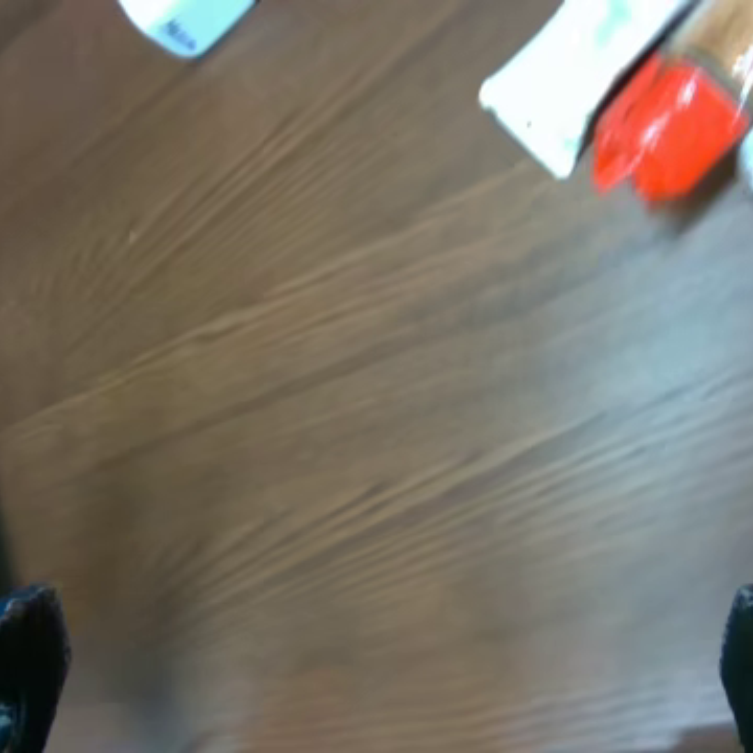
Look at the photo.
Along the gripper's forward direction, how far do the fingertips have left to the packet seen at (x=712, y=82)? Use metres. Tell me briefly. 0.273 m ahead.
Looking at this frame, should the TCP go left to align with the packet seen at (x=712, y=82)? no
